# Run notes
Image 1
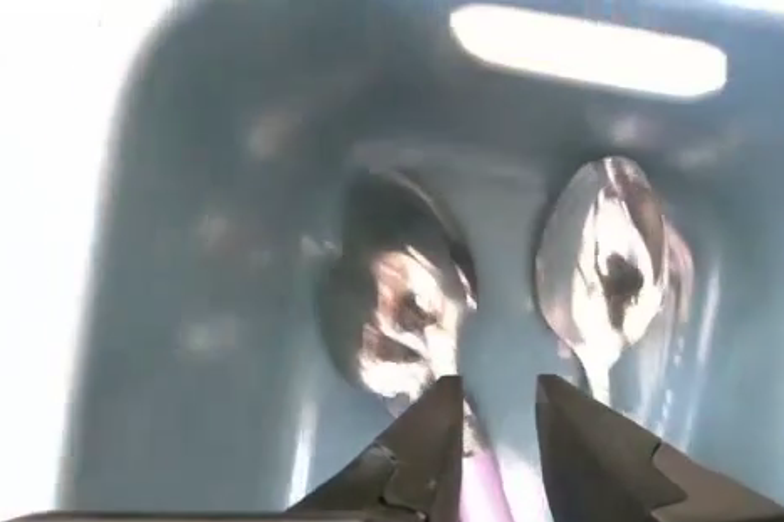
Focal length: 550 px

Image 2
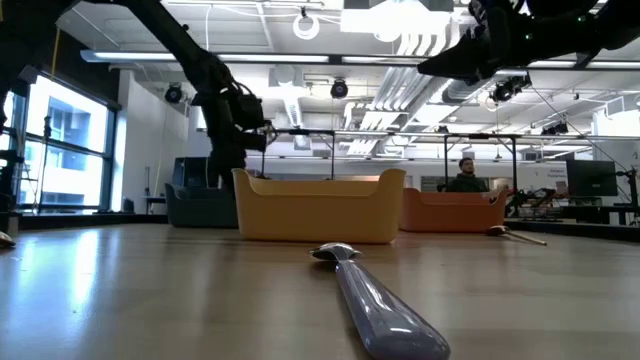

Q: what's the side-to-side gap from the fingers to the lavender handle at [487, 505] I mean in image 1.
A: 0.1 cm to the left
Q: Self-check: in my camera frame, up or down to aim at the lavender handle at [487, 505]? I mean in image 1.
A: Down
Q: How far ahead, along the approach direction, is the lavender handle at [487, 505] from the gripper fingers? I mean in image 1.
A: 2.3 cm
